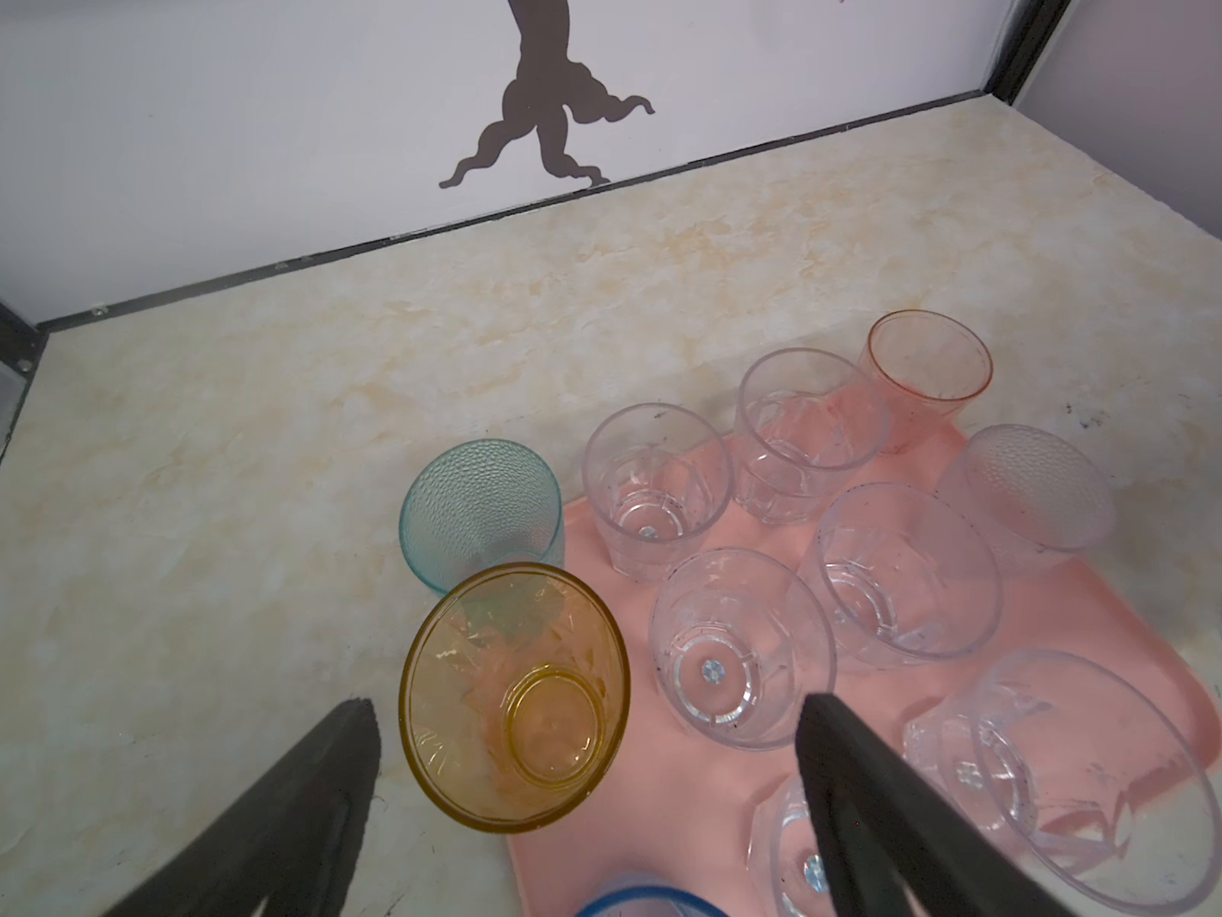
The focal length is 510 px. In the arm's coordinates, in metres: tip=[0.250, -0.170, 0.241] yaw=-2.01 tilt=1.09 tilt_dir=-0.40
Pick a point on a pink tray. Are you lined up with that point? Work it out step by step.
Pink tray: at (662, 823)
Where the gripper would land if it went straight down: (597, 776)
Gap right in the picture ≈ 0.028 m
Gap up in the picture ≈ -0.011 m
Picture right, in the arm's axes = (cos(yaw), sin(yaw)) = (cos(-2.01), sin(-2.01)) = (-0.425, -0.905)
Picture up, in the arm's axes = (-sin(yaw), cos(yaw)) = (0.905, -0.425)
Move = gap right · picture right + gap up · picture up = 0.028 · (-0.425, -0.905) + (-0.011) · (0.905, -0.425) = (-0.022, -0.021) m
New position = tip + move = (0.250, -0.170) + (-0.022, -0.021) = (0.228, -0.191) m
Length of the move = √((-0.022)² + (-0.021)²) = 0.030 m
Lined up (within 0.02 m)? 0.030 ≥ 0.02, so no
